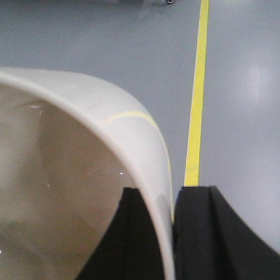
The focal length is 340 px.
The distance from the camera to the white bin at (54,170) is 19 cm.
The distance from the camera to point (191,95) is 163 cm.
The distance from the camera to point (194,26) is 204 cm.
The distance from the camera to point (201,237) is 9 cm.
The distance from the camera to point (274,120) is 148 cm.
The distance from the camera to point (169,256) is 9 cm.
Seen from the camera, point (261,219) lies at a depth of 118 cm.
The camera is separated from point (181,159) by 138 cm.
